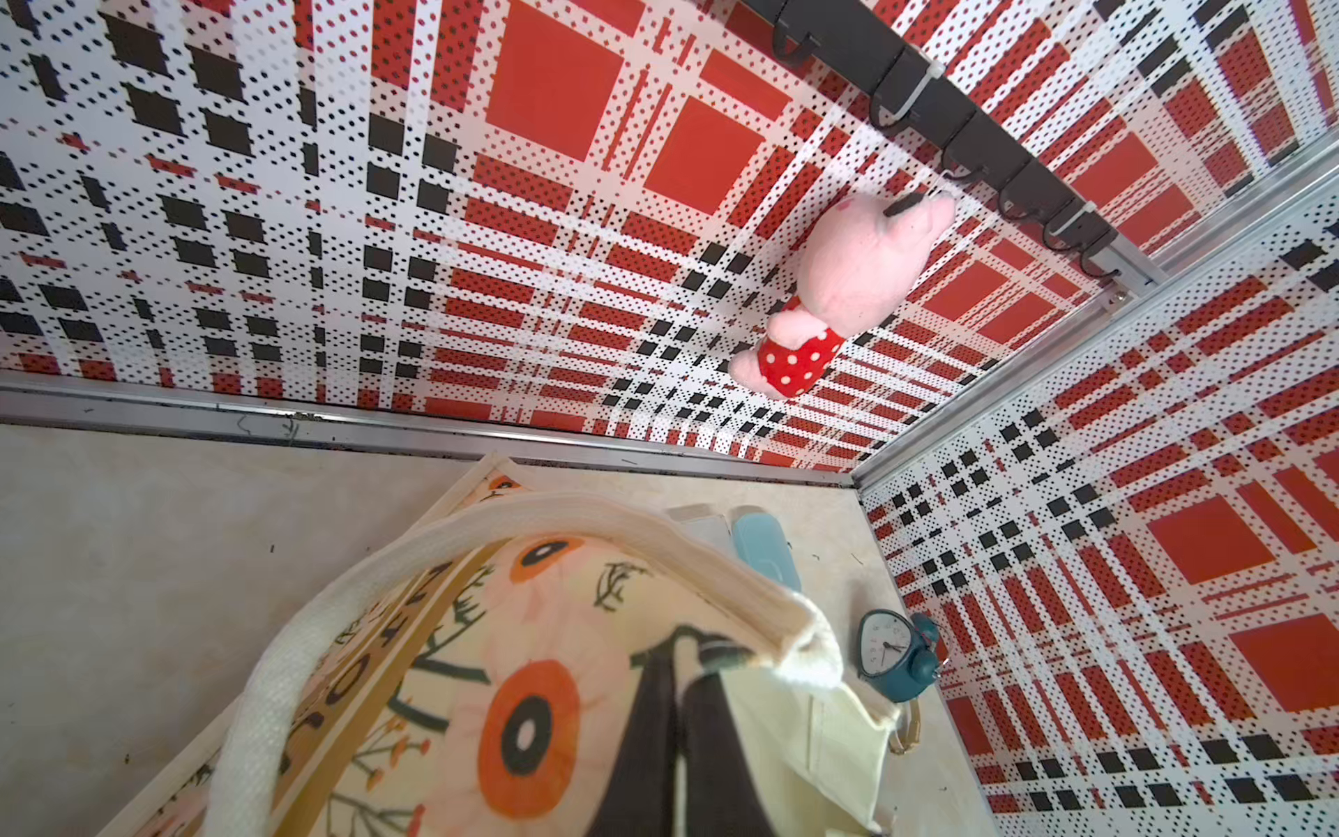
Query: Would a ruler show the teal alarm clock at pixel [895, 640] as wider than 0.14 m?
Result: no
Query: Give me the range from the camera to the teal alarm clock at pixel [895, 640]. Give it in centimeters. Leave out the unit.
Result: 57.9
